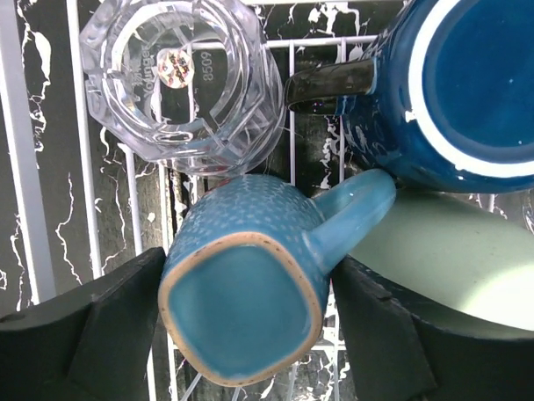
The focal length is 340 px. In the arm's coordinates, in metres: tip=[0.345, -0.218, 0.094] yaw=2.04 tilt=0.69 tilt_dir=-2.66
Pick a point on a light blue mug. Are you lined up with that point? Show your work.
Light blue mug: at (245, 308)
Spot straight below the gripper: (249, 258)
Gap right in the image ~ 0.000 m
Gap up in the image ~ -0.003 m
Image right, in the arm's axes = (cos(yaw), sin(yaw)) = (cos(2.04), sin(2.04)) = (-0.452, 0.892)
Image up, in the arm's axes = (-sin(yaw), cos(yaw)) = (-0.892, -0.452)
Move = gap right * image right + gap up * image up = 0.000 * (-0.452, 0.892) + (-0.003) * (-0.892, -0.452) = (0.003, 0.001) m
New position = tip + move = (0.345, -0.218) + (0.003, 0.001) = (0.348, -0.217) m
Length of the move = sqrt(0.003**2 + 0.001**2) = 0.003 m
Lined up (within 0.02 m)? 0.003 < 0.02, so yes
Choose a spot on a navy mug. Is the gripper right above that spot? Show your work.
Navy mug: at (464, 88)
Spot straight below the gripper: (249, 258)
Gap right in the image ~ 0.073 m
Gap up in the image ~ 0.068 m
Image right, in the arm's axes = (cos(yaw), sin(yaw)) = (cos(2.04), sin(2.04)) = (-0.452, 0.892)
Image up, in the arm's axes = (-sin(yaw), cos(yaw)) = (-0.892, -0.452)
Move = gap right * image right + gap up * image up = 0.073 * (-0.452, 0.892) + 0.068 * (-0.892, -0.452) = (-0.094, 0.034) m
New position = tip + move = (0.345, -0.218) + (-0.094, 0.034) = (0.251, -0.184) m
Length of the move = sqrt((-0.094)**2 + 0.034**2) = 0.100 m
Lined up (within 0.02 m)? 0.100 >= 0.02, so no
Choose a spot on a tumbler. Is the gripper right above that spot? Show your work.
Tumbler: at (446, 265)
Spot straight below the gripper: (249, 258)
Gap right in the image ~ 0.069 m
Gap up in the image ~ 0.009 m (measured in the arm's xy plane; from this camera angle, the point appears below the landing spot)
Image right, in the arm's axes = (cos(yaw), sin(yaw)) = (cos(2.04), sin(2.04)) = (-0.452, 0.892)
Image up, in the arm's axes = (-sin(yaw), cos(yaw)) = (-0.892, -0.452)
Move = gap right * image right + gap up * image up = 0.069 * (-0.452, 0.892) + 0.009 * (-0.892, -0.452) = (-0.039, 0.057) m
New position = tip + move = (0.345, -0.218) + (-0.039, 0.057) = (0.306, -0.161) m
Length of the move = sqrt((-0.039)**2 + 0.057**2) = 0.069 m
Lined up (within 0.02 m)? 0.069 >= 0.02, so no
